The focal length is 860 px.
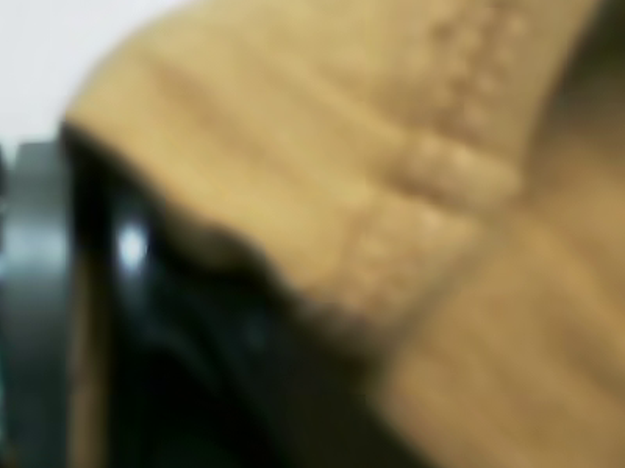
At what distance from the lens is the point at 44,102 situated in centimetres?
23.5

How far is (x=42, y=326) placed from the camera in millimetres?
88

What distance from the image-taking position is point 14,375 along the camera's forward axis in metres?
0.087

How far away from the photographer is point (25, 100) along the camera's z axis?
23.7 centimetres

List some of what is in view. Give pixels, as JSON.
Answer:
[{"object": "T-shirt", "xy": [474, 211]}]
